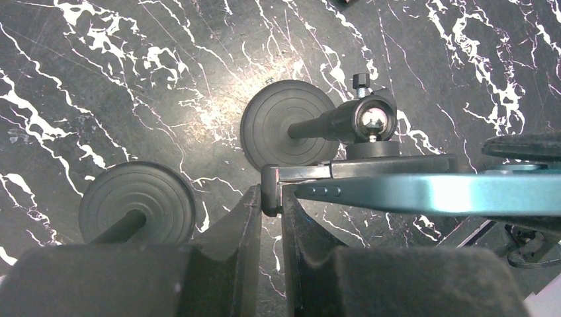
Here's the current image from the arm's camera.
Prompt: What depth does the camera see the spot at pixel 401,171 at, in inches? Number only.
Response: 5.5

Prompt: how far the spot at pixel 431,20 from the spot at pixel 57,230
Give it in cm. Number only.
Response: 48.2

